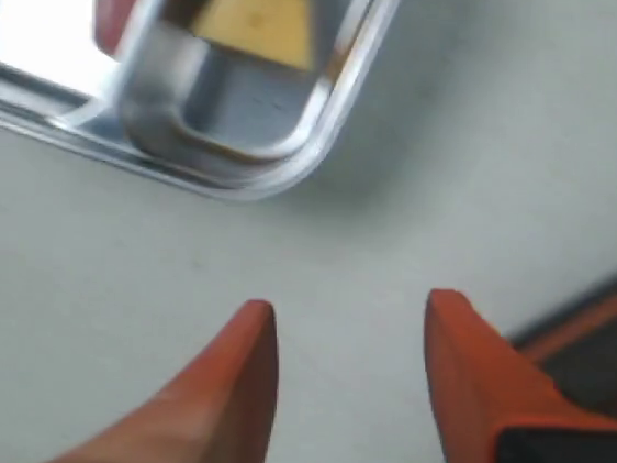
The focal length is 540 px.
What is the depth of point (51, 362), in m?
0.273
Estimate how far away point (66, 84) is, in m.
0.254
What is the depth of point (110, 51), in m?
0.224
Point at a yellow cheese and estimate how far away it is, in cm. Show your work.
Pixel: (257, 12)
Endpoints: (203, 9), (309, 9)
Span in the image = 309 − 203 = 106 px
Real span ≈ 4.3 cm
Depth = focal length × real span / span in the image = 540 × 4.3 / 106 = 21.9 cm
